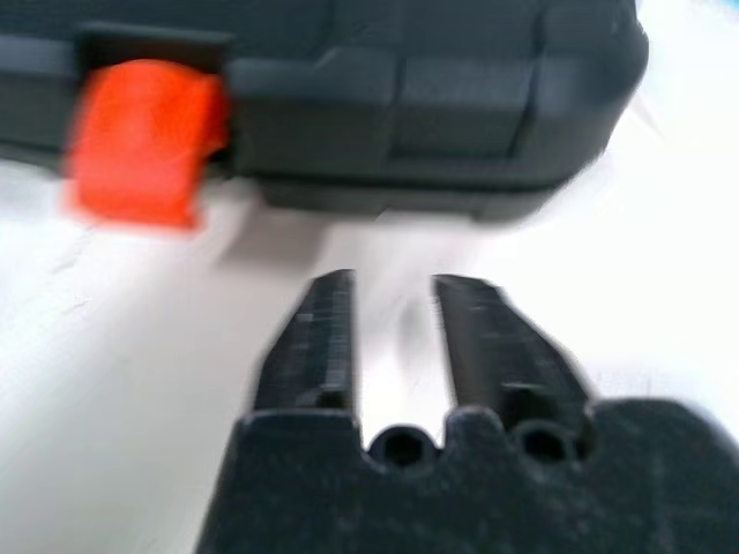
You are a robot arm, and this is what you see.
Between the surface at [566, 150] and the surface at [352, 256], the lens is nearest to the surface at [566, 150].
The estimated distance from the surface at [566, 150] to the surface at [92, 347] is 5.7 inches.
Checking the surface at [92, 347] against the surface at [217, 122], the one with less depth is the surface at [217, 122].
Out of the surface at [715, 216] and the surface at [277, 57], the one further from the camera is the surface at [715, 216].
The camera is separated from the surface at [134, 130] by 4.0 inches.
